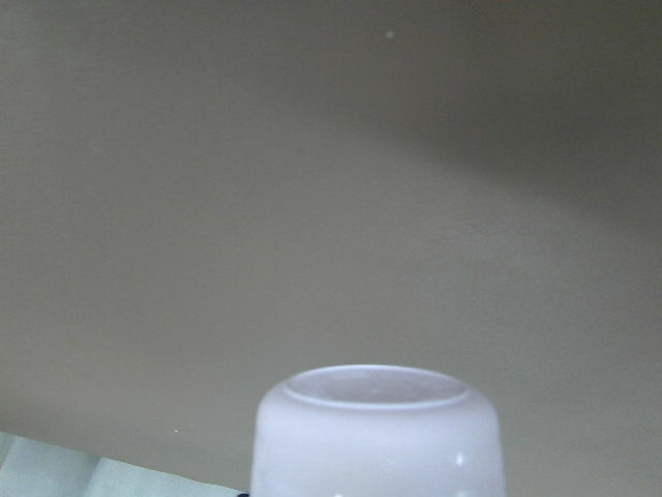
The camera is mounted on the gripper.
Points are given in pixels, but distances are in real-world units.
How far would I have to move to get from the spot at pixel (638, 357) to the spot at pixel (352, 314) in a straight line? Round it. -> 17 cm
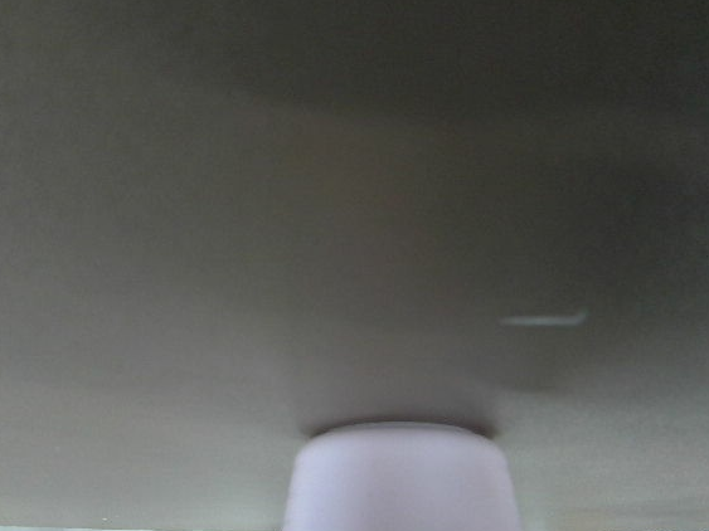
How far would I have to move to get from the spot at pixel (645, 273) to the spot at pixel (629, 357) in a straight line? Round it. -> 3 cm
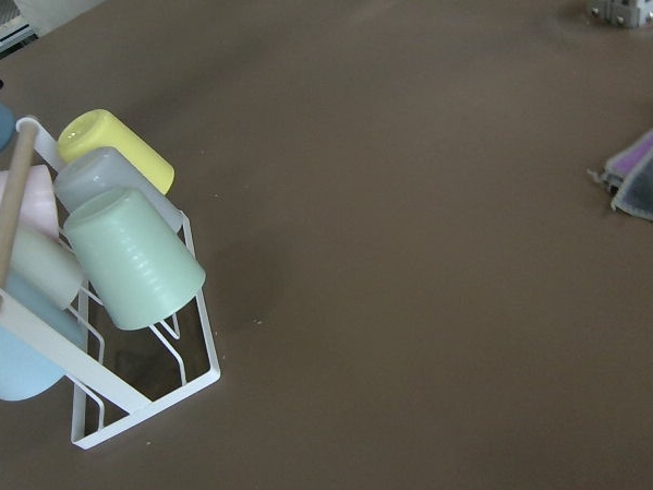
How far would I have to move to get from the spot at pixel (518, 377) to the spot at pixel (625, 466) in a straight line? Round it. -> 7 cm
